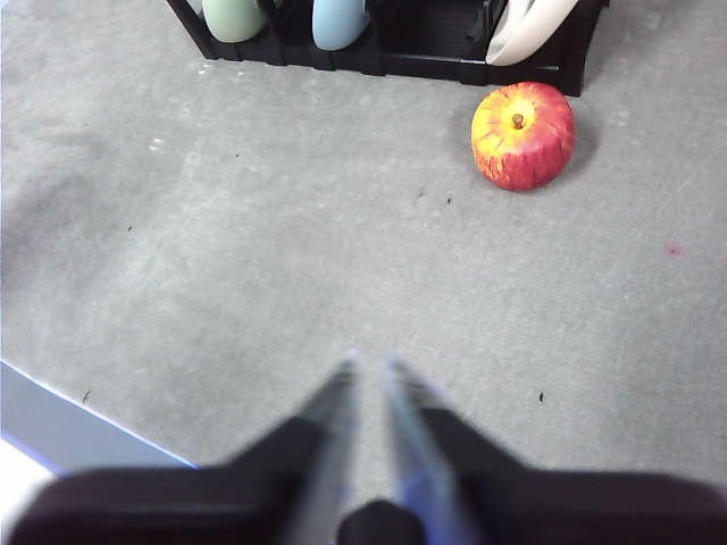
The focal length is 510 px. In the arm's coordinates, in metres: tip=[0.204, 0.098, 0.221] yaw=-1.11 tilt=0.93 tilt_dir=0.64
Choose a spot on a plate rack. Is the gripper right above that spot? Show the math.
Plate rack: at (456, 45)
Where the gripper would land: (448, 489)
Offset right in the picture ~ 0.034 m
Offset up in the picture ~ 0.373 m
Picture right, in the arm's axes = (cos(yaw), sin(yaw)) = (cos(-1.11), sin(-1.11)) = (0.445, -0.896)
Picture up, in the arm's axes = (-sin(yaw), cos(yaw)) = (0.896, 0.445)
Move = offset right * picture right + offset up * picture up = 0.034 * (0.445, -0.896) + 0.373 * (0.896, 0.445) = (0.349, 0.136) m
Goal = tip + move = (0.204, 0.098) + (0.349, 0.136) = (0.553, 0.234) m
Distance to move = sqrt(0.349**2 + 0.136**2) = 0.375 m
Lined up (within 0.02 m)? 0.375 >= 0.02, so no
